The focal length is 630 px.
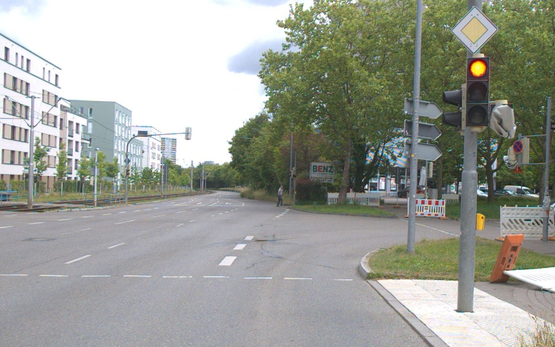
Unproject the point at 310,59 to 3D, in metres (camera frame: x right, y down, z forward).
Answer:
(2.40, -7.99, 46.56)

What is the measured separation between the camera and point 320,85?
1680 inches

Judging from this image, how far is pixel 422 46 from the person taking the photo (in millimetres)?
14015

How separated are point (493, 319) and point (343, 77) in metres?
36.4

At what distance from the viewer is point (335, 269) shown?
12.3 m

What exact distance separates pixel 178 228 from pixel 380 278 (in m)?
13.7

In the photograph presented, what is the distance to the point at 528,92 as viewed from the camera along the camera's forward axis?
115ft

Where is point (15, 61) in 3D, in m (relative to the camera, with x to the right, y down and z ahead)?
(-32.18, -13.13, 78.78)

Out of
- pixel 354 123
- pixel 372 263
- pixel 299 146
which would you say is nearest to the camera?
pixel 372 263

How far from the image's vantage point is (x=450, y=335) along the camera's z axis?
658cm

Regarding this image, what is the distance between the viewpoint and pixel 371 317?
7.53 meters

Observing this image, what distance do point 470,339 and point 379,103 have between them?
33.5 m

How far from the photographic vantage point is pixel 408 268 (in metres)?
11.3

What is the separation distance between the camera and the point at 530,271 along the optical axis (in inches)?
424

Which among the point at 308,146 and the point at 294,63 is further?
the point at 308,146

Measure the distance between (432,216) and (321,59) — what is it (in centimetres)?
1623

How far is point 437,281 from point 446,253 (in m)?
4.03

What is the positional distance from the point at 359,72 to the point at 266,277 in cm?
3071

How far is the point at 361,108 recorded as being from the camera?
4436cm

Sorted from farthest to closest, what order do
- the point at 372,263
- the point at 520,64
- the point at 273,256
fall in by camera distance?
the point at 520,64 > the point at 273,256 > the point at 372,263

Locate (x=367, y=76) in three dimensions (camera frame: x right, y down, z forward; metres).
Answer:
(5.68, -5.85, 39.95)

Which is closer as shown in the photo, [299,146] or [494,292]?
[494,292]

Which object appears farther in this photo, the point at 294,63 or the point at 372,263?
the point at 294,63
